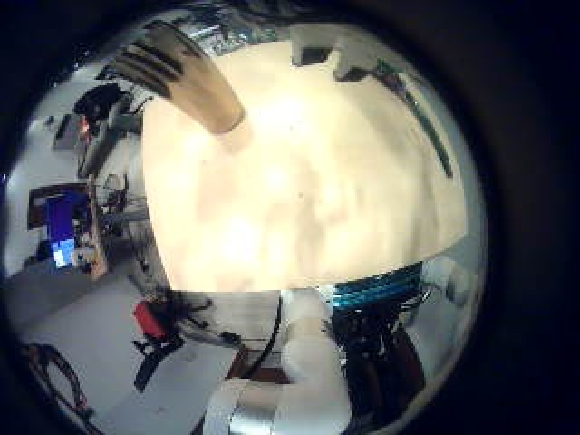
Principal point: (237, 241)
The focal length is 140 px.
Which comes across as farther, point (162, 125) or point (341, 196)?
point (162, 125)

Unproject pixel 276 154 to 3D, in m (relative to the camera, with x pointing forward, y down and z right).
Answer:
(0.224, -0.163, 0.073)

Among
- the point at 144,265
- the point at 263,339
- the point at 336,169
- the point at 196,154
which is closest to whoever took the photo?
the point at 336,169

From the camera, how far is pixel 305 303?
0.794 ft

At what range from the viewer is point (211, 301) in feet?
4.351

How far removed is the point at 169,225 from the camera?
13.90 inches

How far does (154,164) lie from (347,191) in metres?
0.488

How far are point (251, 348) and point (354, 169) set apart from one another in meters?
1.767

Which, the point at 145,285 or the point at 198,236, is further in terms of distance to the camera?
the point at 145,285

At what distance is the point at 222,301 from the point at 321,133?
139.6 centimetres

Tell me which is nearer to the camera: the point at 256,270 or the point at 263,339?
the point at 256,270

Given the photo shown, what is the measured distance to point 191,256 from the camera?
0.347m

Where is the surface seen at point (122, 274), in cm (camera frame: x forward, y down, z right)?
(188.4, 58.4, -202.1)

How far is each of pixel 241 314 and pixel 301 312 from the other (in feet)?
3.829

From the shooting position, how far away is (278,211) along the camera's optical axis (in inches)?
9.67

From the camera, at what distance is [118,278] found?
1793mm

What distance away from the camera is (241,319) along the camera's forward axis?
1243 millimetres

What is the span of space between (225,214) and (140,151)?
2050 millimetres

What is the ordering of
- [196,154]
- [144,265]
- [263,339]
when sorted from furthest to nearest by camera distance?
1. [144,265]
2. [263,339]
3. [196,154]

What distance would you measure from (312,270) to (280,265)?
0.066 metres

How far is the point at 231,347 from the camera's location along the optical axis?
1372 millimetres

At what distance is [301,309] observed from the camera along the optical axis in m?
0.231

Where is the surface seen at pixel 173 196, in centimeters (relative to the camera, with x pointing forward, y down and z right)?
(33.1, -11.9, -17.2)
